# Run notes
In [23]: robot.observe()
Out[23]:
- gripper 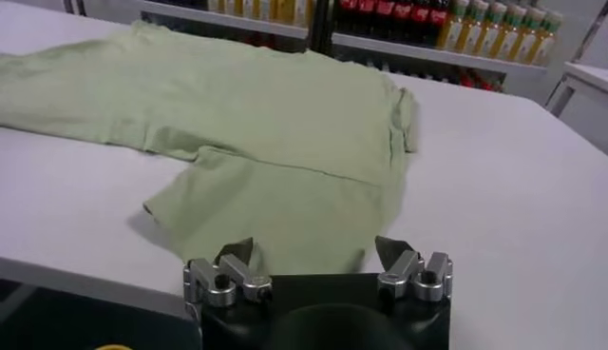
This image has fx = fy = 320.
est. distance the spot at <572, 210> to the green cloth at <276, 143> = 13.0 in
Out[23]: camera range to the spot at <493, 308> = 8.7 in
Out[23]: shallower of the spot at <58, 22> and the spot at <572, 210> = the spot at <572, 210>
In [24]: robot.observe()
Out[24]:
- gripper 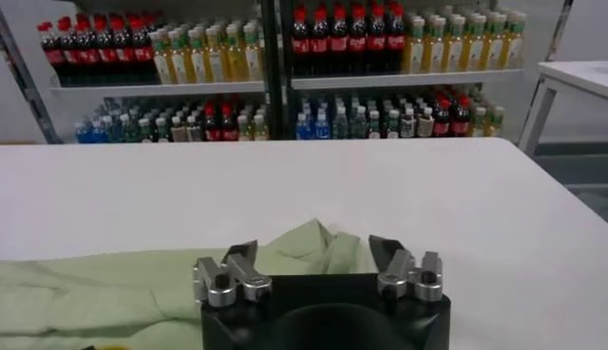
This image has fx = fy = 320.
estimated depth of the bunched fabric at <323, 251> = 13.5 in
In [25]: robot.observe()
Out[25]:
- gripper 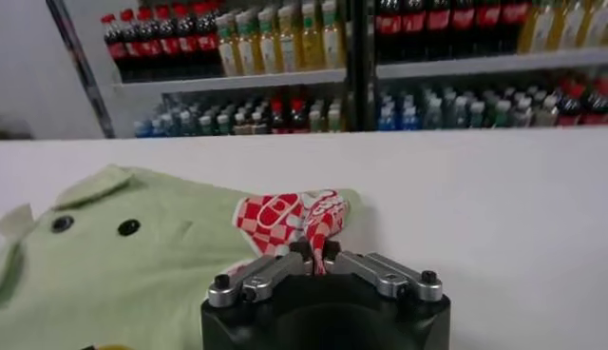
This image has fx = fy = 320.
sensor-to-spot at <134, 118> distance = 53.2 in
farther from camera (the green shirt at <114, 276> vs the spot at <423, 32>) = the spot at <423, 32>
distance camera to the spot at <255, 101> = 52.2 in
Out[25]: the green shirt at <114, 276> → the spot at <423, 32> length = 41.1 in
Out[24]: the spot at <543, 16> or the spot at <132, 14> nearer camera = the spot at <543, 16>
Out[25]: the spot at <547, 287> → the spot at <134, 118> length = 59.2 in
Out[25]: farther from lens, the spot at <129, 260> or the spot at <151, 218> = the spot at <151, 218>
